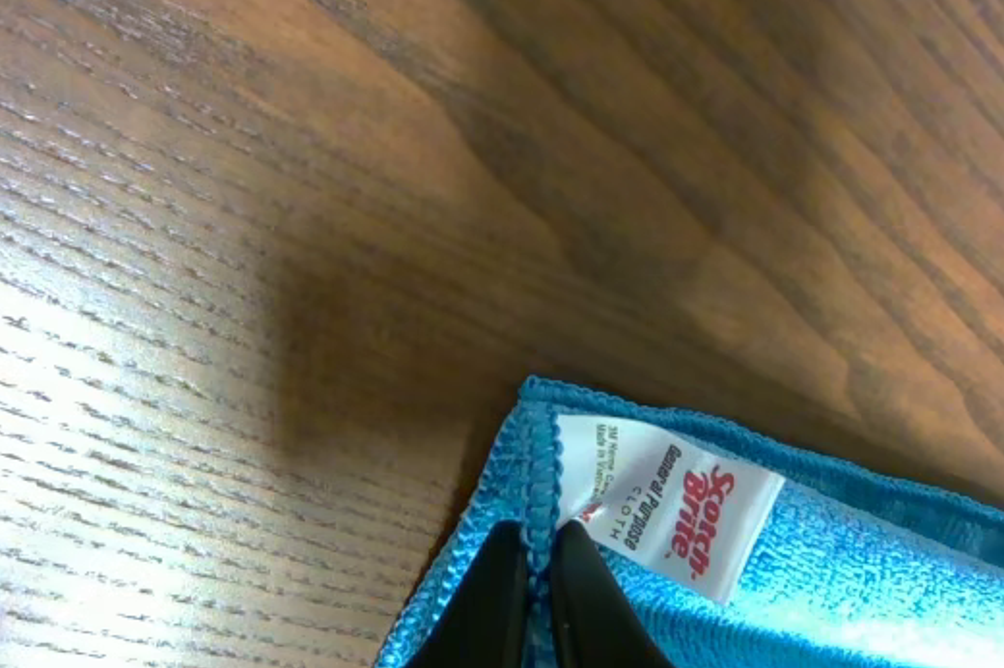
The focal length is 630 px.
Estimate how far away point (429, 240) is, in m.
0.105
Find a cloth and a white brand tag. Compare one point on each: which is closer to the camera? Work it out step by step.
Cloth: pixel (900, 580), depth ≈ 14.6 cm
White brand tag: pixel (669, 502), depth ≈ 11.6 cm
Compare the depths: 11.6 < 14.6
Closer to the camera: white brand tag
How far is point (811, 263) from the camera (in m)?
0.135
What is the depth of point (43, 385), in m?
0.091
